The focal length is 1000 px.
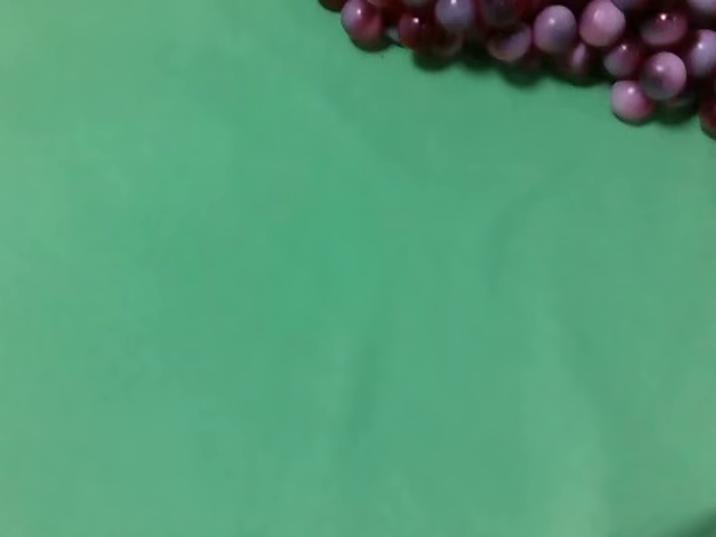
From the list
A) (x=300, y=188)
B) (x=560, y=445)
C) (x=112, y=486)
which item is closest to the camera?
(x=112, y=486)

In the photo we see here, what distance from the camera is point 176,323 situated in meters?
0.372

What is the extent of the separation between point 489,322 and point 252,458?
4.17 inches

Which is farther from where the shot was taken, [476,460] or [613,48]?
[613,48]

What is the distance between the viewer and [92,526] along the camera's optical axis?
335 mm

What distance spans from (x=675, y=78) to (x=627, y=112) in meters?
0.027

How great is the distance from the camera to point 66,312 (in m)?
0.368

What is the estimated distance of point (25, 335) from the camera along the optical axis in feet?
1.188

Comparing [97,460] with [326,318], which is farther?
[326,318]

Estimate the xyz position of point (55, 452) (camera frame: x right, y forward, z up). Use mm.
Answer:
(-105, 345, -64)

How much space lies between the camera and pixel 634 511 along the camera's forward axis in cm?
36.3

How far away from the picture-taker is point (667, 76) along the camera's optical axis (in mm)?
413

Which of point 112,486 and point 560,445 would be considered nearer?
point 112,486

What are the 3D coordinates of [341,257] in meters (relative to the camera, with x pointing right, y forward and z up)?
(-0.006, 0.394, 0.004)

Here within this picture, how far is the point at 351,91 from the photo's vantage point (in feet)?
1.413

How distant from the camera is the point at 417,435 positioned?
1.196ft

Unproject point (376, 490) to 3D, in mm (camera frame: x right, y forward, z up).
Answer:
(6, 354, -78)

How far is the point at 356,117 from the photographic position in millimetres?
425

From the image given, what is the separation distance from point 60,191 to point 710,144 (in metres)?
0.274

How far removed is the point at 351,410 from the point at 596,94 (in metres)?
0.185

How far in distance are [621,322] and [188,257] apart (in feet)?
0.558

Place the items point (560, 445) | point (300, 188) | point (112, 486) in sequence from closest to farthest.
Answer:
point (112, 486) → point (560, 445) → point (300, 188)

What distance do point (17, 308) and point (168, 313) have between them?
2.18 inches
